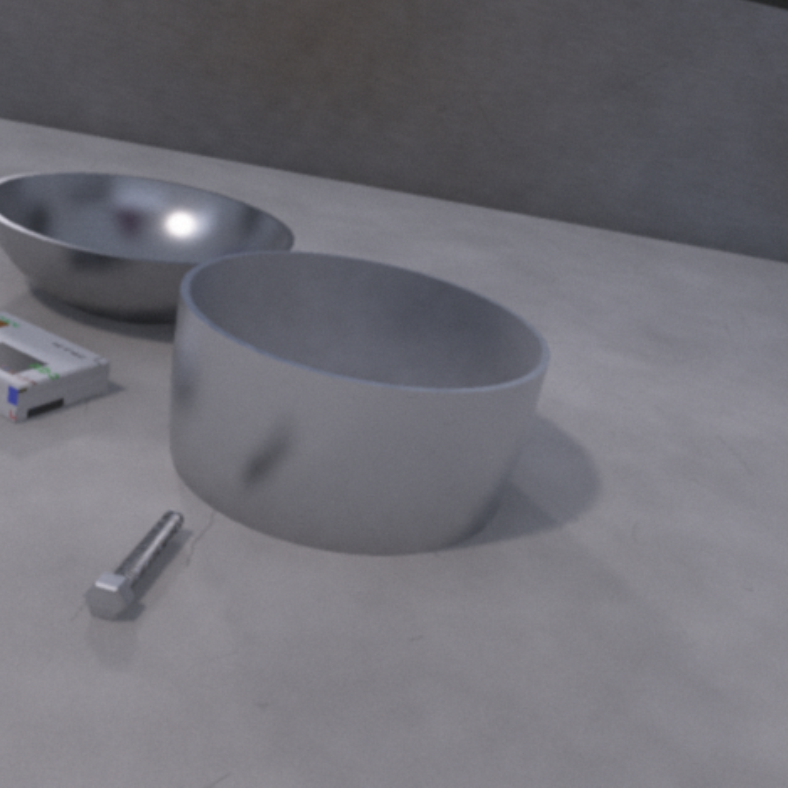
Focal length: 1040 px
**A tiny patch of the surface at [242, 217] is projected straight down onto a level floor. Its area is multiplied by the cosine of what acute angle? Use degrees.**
69 degrees

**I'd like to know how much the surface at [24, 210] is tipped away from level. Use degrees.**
60 degrees

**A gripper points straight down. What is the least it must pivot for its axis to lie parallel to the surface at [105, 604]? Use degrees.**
0 degrees

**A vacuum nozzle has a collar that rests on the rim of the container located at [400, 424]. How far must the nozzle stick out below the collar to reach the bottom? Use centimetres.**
4.8 cm

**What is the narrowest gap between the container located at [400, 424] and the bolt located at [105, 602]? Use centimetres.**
1.6 cm

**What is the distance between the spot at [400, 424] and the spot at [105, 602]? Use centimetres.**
8.6 cm

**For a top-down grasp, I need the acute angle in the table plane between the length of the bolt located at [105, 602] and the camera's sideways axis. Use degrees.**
79 degrees

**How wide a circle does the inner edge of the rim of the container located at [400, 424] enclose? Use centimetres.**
11.3 cm

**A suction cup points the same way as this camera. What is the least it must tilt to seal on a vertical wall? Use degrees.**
23 degrees

